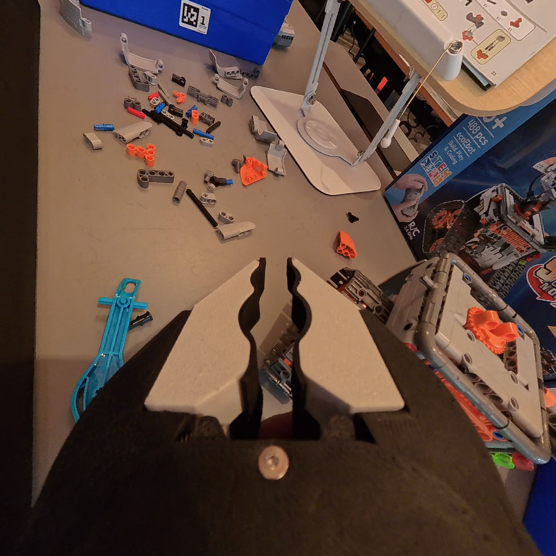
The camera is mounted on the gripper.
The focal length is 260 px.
Find the depth of the spot at pixel x=351, y=53. Reply in plain English.
Estimated at 2351 millimetres.
So how far is the spot at pixel x=368, y=471 from the spot at pixel x=267, y=450? Reply in plain English.
About 20 millimetres, straight-line.
depth of the spot at pixel x=266, y=291
Reply in plain English.
Depth: 239 millimetres.
Estimate the distance from the camera to the spot at pixel x=159, y=151. Reply in plain English.
Looks like 265 millimetres.
Has the spot at pixel x=267, y=450 got more than 100 millimetres of space between it and the camera? True or false?
False
